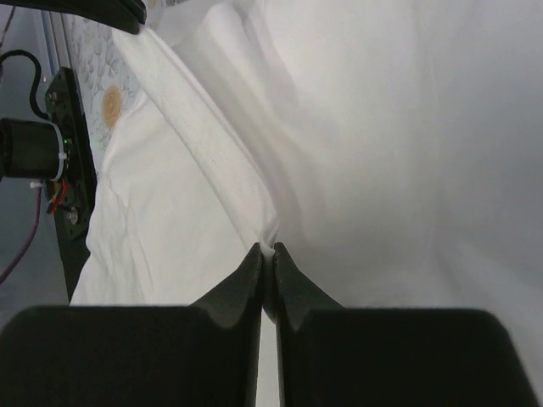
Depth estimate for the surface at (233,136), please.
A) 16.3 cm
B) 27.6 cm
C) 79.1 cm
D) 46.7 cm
A
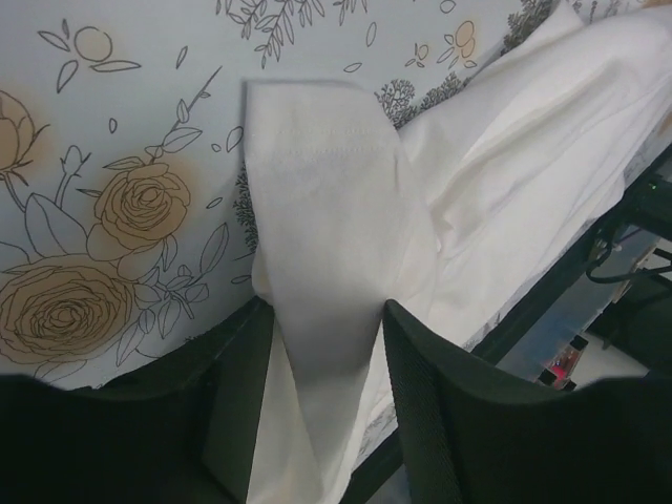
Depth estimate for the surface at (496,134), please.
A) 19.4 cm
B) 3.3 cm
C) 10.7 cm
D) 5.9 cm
A
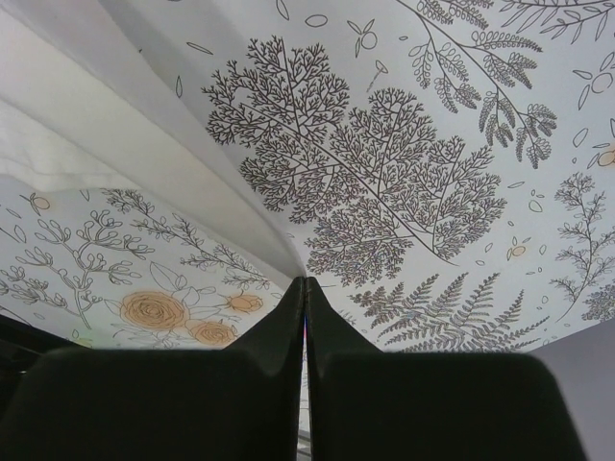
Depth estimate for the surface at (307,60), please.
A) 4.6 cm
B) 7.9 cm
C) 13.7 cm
C
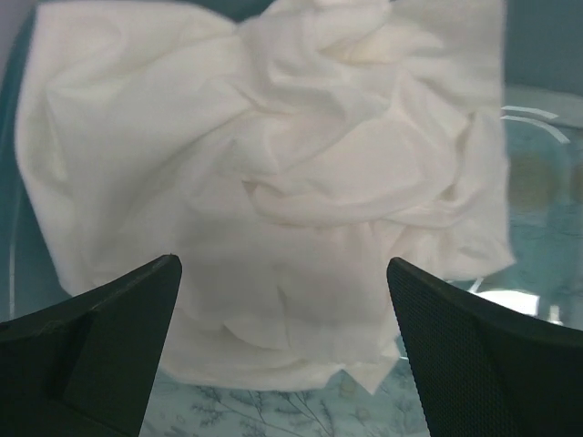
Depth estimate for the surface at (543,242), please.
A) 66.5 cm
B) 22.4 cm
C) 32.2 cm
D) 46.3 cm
B
